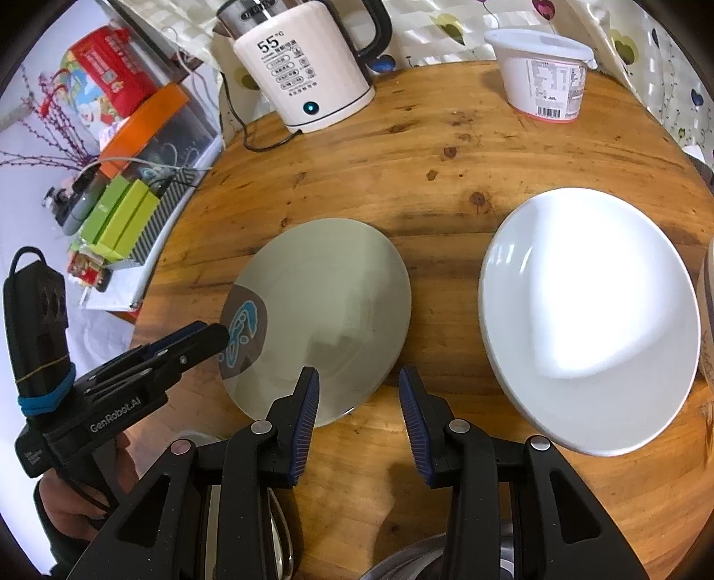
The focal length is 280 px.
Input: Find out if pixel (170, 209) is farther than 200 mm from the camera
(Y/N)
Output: Y.
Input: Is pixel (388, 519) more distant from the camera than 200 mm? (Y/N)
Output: N.
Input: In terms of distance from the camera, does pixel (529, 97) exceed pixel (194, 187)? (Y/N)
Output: N.
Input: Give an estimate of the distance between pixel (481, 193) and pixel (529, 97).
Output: ~144 mm.
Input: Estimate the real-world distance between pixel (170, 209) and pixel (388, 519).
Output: ~588 mm.
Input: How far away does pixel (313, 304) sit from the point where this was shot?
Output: ~186 mm.
